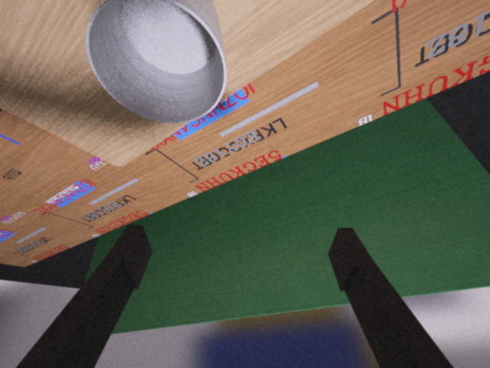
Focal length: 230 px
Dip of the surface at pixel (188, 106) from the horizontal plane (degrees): 88
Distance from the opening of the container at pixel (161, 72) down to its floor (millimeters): 83
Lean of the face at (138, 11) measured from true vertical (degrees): 90
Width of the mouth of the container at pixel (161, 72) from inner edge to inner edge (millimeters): 108
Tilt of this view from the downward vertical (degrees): 56
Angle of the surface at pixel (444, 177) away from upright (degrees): 0
